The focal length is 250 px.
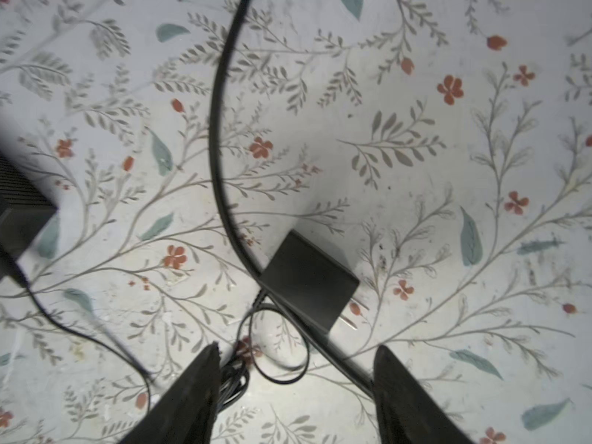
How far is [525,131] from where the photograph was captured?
0.156 metres

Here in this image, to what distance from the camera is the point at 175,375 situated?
6.73 inches

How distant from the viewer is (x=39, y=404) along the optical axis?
0.177m

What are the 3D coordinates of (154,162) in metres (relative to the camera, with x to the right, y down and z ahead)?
(-0.097, -0.038, 0.170)

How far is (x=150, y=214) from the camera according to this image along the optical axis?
0.171 m

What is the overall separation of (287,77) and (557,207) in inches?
7.43

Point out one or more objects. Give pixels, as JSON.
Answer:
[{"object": "cable", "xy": [215, 153]}]

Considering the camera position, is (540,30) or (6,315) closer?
(540,30)

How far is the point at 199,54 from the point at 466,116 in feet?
0.595

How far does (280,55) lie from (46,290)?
0.222 m

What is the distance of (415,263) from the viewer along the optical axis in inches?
6.35

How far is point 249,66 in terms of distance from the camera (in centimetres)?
16.6

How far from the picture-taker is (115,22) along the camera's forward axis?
171 mm

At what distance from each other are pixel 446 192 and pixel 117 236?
0.221 meters

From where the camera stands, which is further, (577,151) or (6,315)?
(6,315)

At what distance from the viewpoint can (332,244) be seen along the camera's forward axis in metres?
0.164

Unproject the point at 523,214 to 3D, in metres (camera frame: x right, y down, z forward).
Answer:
(0.144, -0.005, 0.157)
